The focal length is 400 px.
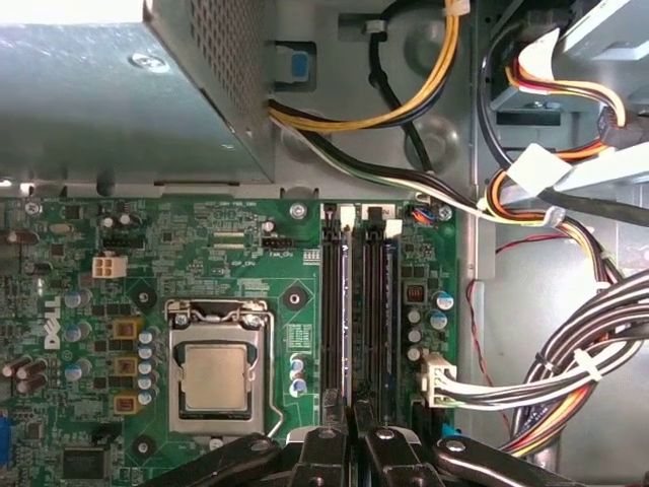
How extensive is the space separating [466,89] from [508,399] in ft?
0.507

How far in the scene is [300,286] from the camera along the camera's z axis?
0.201 m

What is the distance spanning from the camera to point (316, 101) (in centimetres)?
21.2

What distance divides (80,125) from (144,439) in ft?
0.522

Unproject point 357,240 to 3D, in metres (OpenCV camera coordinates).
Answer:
(0.016, -0.004, 0.187)

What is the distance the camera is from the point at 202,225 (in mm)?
201

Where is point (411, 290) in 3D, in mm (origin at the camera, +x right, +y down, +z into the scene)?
(42, 20, 194)

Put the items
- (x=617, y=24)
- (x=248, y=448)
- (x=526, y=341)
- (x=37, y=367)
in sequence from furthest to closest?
(x=526, y=341)
(x=37, y=367)
(x=617, y=24)
(x=248, y=448)

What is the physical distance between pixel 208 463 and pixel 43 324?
0.526ft

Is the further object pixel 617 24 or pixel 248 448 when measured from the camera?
pixel 617 24

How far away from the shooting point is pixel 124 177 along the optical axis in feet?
0.632

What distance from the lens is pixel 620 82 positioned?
169mm

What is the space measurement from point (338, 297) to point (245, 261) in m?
0.052

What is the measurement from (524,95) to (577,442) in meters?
0.187

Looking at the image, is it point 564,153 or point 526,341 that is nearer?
point 564,153

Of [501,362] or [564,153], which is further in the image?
[501,362]

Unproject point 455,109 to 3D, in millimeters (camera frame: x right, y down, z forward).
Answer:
(71, -75, 213)

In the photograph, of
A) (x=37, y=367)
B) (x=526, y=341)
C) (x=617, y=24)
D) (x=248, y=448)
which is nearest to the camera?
(x=248, y=448)

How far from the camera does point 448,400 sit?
6.95 inches

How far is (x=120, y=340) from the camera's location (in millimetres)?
199

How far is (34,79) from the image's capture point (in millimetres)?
80

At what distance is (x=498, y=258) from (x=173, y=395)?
7.09 inches

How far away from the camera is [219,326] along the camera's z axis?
196mm
